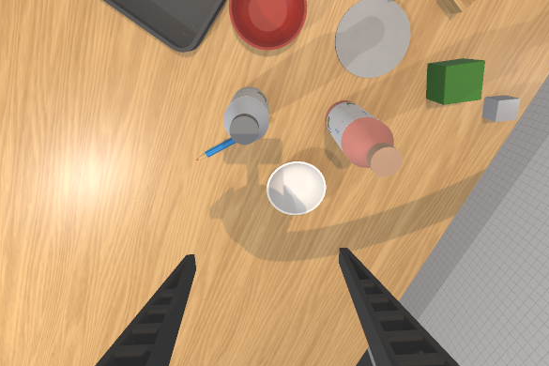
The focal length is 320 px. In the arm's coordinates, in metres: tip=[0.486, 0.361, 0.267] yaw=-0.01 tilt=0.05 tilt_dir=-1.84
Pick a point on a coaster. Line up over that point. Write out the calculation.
Coaster: at (373, 37)
Where the gripper would land: (265, 127)
Gap right in the image ≈ 0.143 m
Gap up in the image ≈ 0.092 m
Image right, in the arm's axes = (cos(yaw), sin(yaw)) = (cos(-0.01), sin(-0.01)) = (1.000, -0.010)
Image up, in the arm's axes = (-sin(yaw), cos(yaw)) = (0.010, 1.000)
Move = gap right × image right + gap up × image up = 0.143 × (1.000, -0.010) + 0.092 × (0.010, 1.000) = (0.144, 0.091) m
New position = tip + move = (0.486, 0.361) + (0.144, 0.091) = (0.630, 0.452) m
Distance to move = √(0.144² + 0.091²) = 0.170 m
Already lined up (within 0.02 m)? 0.170 ≥ 0.02, so no
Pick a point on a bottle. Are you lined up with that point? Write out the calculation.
Bottle: at (246, 113)
Where the gripper would land: (265, 127)
Gap right in the image ≈ -0.020 m
Gap up in the image ≈ 0.022 m
Image right, in the arm's axes = (cos(yaw), sin(yaw)) = (cos(-0.01), sin(-0.01)) = (1.000, -0.010)
Image up, in the arm's axes = (-sin(yaw), cos(yaw)) = (0.010, 1.000)
Move = gap right × image right + gap up × image up = -0.020 × (1.000, -0.010) + 0.022 × (0.010, 1.000) = (-0.020, 0.022) m
New position = tip + move = (0.486, 0.361) + (-0.020, 0.022) = (0.466, 0.383) m
Distance to move = √((-0.020)² + 0.022²) = 0.030 m
Lined up (within 0.02 m)? 0.030 ≥ 0.02, so no
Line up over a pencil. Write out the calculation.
Pencil: at (217, 148)
Where the gripper would land: (265, 127)
Gap right in the image ≈ -0.072 m
Gap up in the image ≈ -0.052 m
Image right, in the arm's axes = (cos(yaw), sin(yaw)) = (cos(-0.01), sin(-0.01)) = (1.000, -0.010)
Image up, in the arm's axes = (-sin(yaw), cos(yaw)) = (0.010, 1.000)
Move = gap right × image right + gap up × image up = -0.072 × (1.000, -0.010) + (-0.052) × (0.010, 1.000) = (-0.073, -0.051) m
New position = tip + move = (0.486, 0.361) + (-0.073, -0.051) = (0.413, 0.310) m
Distance to move = √((-0.073)² + (-0.051)²) = 0.089 m
Already lined up (within 0.02 m)? 0.089 ≥ 0.02, so no
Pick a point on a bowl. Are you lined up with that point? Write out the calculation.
Bowl: at (296, 188)
Where the gripper would land: (265, 127)
Gap right in the image ≈ 0.043 m
Gap up in the image ≈ -0.123 m
Image right, in the arm's axes = (cos(yaw), sin(yaw)) = (cos(-0.01), sin(-0.01)) = (1.000, -0.010)
Image up, in the arm's axes = (-sin(yaw), cos(yaw)) = (0.010, 1.000)
Move = gap right × image right + gap up × image up = 0.043 × (1.000, -0.010) + (-0.123) × (0.010, 1.000) = (0.042, -0.123) m
New position = tip + move = (0.486, 0.361) + (0.042, -0.123) = (0.528, 0.238) m
Distance to move = √(0.042² + (-0.123)²) = 0.130 m
Lined up (within 0.02 m)? 0.130 ≥ 0.02, so no
